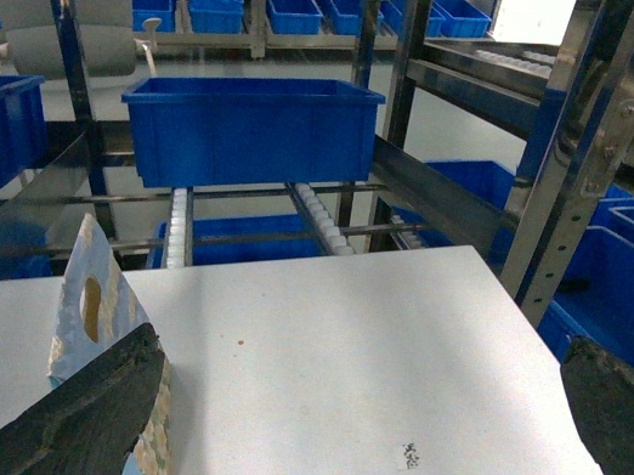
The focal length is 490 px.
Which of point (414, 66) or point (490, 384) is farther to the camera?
point (414, 66)

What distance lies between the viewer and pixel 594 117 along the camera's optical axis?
1.782 feet

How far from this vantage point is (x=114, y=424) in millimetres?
81

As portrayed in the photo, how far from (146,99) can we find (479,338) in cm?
66.5

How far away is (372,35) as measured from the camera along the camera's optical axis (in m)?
1.13

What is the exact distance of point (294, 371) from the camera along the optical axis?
408 millimetres

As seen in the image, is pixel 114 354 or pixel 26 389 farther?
pixel 26 389

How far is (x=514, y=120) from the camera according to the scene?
76.8cm

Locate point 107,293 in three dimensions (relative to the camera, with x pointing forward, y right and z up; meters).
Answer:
(0.286, -0.123, -0.033)

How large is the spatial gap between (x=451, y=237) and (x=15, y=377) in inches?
24.44

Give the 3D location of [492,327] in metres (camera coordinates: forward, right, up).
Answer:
(0.467, 0.169, -0.086)

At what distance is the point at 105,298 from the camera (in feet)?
0.92

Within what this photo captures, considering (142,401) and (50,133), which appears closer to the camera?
(142,401)

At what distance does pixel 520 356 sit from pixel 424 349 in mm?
87

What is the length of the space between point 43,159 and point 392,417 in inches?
39.73

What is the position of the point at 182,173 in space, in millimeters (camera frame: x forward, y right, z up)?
(900, -247, 119)

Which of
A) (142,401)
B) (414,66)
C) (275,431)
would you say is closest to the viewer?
(142,401)

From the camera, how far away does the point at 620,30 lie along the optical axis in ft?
1.51

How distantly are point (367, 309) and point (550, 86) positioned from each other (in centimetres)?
31.1

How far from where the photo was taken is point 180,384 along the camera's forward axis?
388mm

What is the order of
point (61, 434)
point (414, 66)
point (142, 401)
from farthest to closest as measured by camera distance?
point (414, 66), point (142, 401), point (61, 434)

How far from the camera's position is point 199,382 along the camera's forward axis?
0.39m

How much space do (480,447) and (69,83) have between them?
3.511 feet
